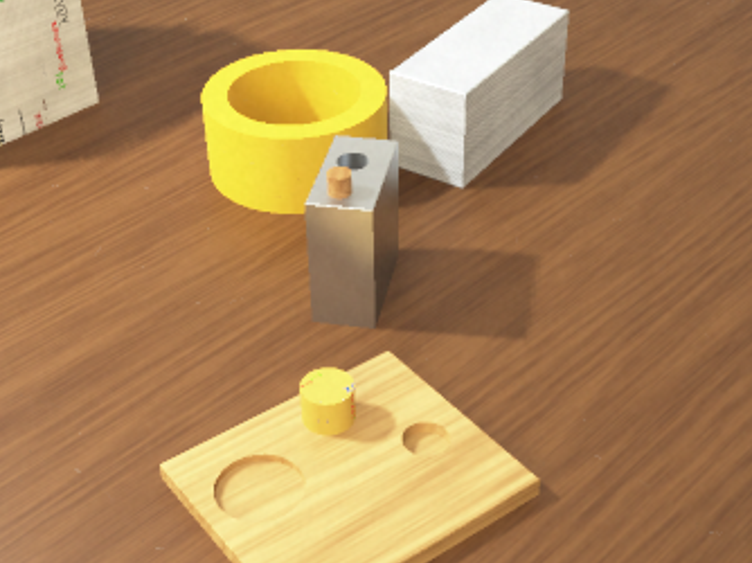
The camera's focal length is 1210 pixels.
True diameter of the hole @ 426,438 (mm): 21 mm
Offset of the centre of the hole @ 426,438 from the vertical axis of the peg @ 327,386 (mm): 45 mm
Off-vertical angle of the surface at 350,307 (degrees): 0°
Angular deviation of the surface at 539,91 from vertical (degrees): 0°
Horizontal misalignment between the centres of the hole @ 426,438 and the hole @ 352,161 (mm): 132 mm
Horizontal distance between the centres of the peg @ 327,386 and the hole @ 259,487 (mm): 50 mm
